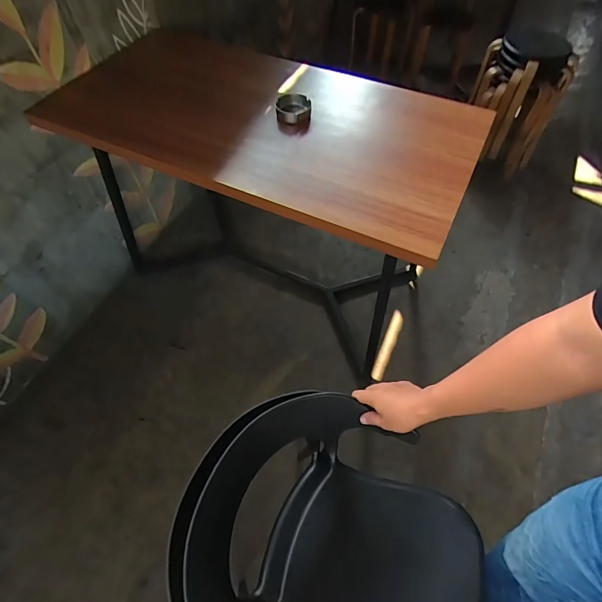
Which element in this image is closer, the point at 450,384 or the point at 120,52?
the point at 450,384

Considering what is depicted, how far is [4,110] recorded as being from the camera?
1.061 m

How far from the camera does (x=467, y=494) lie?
4.015ft

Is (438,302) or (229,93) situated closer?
(229,93)

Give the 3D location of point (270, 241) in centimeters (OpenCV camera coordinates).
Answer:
(-14.0, -27.7, 175.5)

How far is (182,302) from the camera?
1.664 meters

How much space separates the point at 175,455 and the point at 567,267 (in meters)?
1.822

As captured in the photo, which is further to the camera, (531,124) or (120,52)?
(531,124)

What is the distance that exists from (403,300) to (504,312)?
0.439 metres

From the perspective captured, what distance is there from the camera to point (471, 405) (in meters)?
0.493

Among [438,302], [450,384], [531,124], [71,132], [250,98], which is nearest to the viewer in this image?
[450,384]

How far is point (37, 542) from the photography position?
118.7 cm

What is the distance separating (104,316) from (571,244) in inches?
84.90

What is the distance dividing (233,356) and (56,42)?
114.2 cm

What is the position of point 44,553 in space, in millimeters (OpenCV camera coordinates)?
(-783, 770, 1175)

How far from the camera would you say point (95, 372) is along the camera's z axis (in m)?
1.440

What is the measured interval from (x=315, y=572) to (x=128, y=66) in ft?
5.053

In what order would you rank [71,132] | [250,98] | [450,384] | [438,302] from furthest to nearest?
[438,302], [250,98], [71,132], [450,384]

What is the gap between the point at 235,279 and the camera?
1.656 meters

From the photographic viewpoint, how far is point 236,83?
1117mm

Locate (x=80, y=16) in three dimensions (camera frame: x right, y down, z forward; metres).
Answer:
(-0.699, -0.901, 1.206)

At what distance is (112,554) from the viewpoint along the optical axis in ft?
3.809

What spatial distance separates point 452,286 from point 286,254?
767 millimetres
